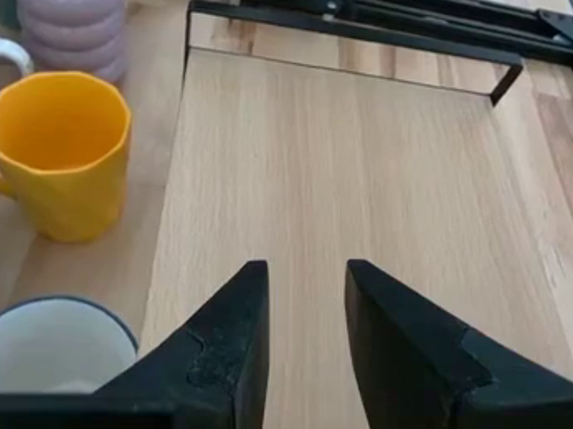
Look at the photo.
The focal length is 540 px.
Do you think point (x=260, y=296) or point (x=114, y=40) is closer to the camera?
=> point (x=260, y=296)
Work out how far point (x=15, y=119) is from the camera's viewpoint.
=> 13.5 in
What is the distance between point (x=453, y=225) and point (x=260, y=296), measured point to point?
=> 8.6 in
